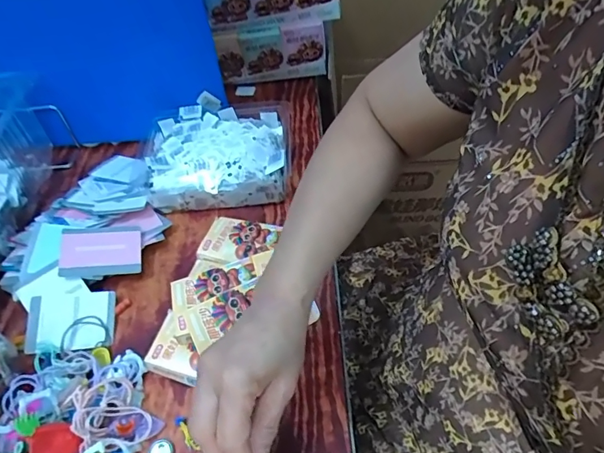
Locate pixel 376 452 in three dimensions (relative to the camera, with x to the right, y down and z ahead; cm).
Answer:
(7.5, 22.6, 44.9)

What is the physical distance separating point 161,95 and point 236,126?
0.470 m

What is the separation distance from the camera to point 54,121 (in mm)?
719

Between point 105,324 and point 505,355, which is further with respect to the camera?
point 105,324

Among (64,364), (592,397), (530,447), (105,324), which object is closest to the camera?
(592,397)

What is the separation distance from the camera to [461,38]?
0.284 m

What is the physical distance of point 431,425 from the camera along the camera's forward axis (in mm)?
392

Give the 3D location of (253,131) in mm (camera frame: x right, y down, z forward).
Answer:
(-70, -136, 647)

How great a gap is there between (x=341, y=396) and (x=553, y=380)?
0.258 metres

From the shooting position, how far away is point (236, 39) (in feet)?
2.492

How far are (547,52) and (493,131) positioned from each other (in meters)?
0.049

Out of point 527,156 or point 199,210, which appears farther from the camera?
point 199,210

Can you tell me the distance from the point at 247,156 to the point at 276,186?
65 mm

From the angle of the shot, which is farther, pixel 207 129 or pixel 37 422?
pixel 207 129

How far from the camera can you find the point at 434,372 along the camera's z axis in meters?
0.386

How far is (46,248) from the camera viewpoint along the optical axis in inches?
21.00

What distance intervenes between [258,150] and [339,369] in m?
0.315

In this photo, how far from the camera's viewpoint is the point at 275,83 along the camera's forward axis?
2.658ft

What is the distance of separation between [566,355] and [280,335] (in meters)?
0.181

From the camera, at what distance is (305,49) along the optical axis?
75.8 centimetres

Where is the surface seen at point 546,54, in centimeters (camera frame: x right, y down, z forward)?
(12.4, -8.8, 22.9)

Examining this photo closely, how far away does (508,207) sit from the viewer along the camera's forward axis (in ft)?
0.781

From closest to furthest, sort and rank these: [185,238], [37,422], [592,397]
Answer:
[592,397] < [37,422] < [185,238]
